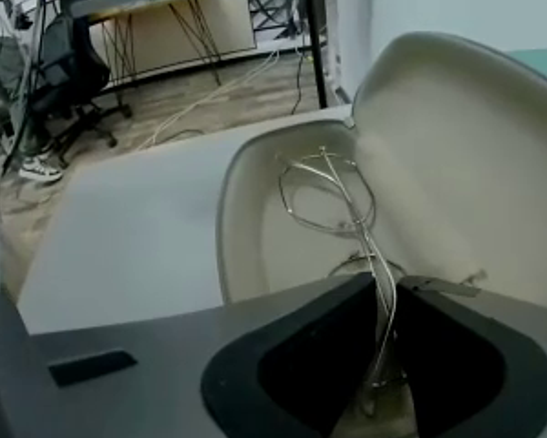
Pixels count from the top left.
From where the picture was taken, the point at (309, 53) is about 2.15 m away.
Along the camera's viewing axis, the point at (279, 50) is 2.22 m out.
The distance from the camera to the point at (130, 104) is 2.17 m.
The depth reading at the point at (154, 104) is 2.06 m.
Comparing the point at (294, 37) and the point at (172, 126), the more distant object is the point at (294, 37).
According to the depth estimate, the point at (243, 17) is 1.97 m from the camera.
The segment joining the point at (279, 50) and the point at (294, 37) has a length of 0.24 m.
